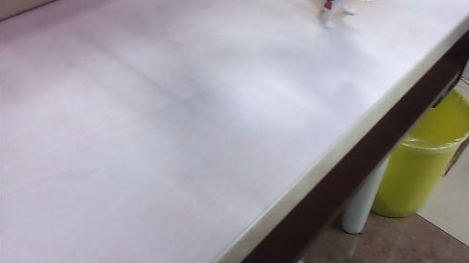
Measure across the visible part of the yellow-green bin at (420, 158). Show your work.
Actual size ≈ 34.3 cm
Opposite edges: (382, 215), (462, 96)
Size in pixels = √((462 - 382)² + (215 - 96)²) = 143 px
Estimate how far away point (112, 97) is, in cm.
25.2
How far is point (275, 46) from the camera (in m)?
0.30
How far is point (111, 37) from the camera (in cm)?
29.3
